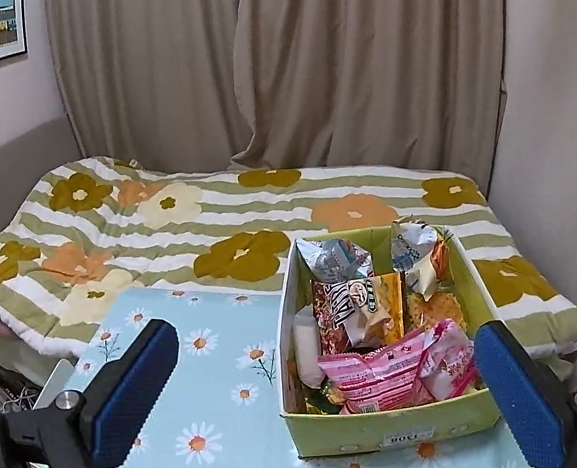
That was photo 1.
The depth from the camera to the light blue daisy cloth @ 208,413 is 432 millimeters.
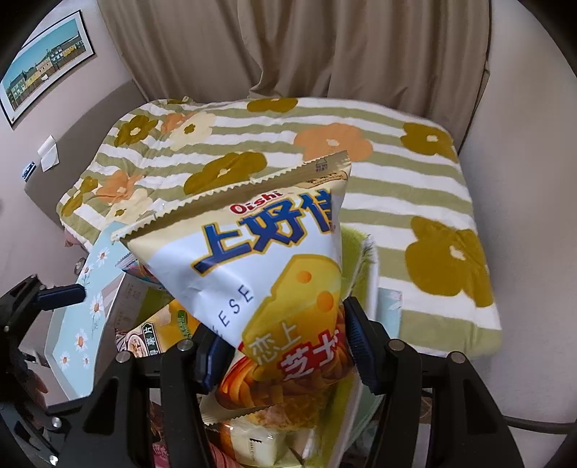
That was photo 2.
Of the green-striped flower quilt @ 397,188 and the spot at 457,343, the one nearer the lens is the spot at 457,343.
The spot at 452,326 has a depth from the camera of 332 millimeters.
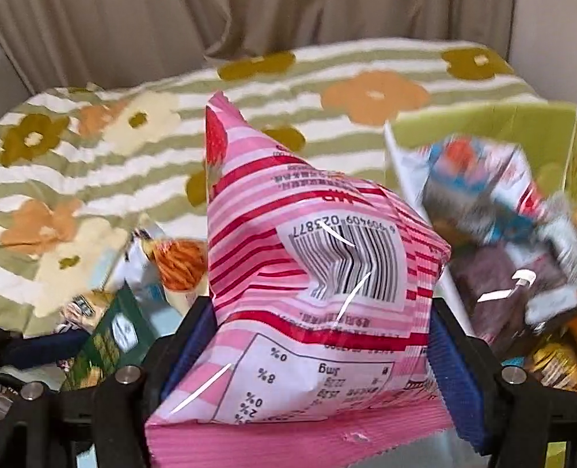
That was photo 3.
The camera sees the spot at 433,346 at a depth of 95 millimeters.
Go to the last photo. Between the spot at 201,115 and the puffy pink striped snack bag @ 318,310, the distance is 1018 millimeters.
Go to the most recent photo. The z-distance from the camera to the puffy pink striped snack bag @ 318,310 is 80 millimeters.
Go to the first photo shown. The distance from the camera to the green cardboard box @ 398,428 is 303 millimeters.
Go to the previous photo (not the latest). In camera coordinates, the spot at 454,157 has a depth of 631 millimeters.
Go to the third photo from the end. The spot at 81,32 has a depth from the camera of 1375 millimeters.
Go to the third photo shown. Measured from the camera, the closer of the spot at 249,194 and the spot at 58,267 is the spot at 249,194.
